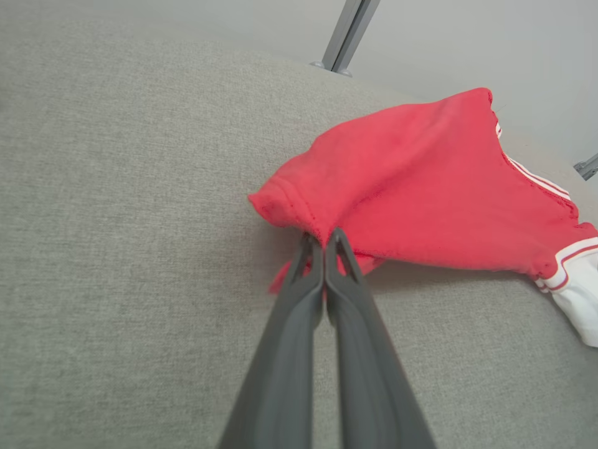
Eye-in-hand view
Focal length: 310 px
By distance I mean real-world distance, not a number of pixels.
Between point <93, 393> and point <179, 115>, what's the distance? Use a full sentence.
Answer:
The 3D distance between point <93, 393> and point <179, 115> comes to 7.4 inches.
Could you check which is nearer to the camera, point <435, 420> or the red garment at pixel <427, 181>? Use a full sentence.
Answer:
Weighing point <435, 420> against the red garment at pixel <427, 181> for camera distance, the nearer is point <435, 420>.
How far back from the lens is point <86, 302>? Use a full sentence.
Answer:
The depth of point <86, 302> is 6.2 inches.
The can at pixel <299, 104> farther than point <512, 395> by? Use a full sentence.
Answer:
I can't see the can here.
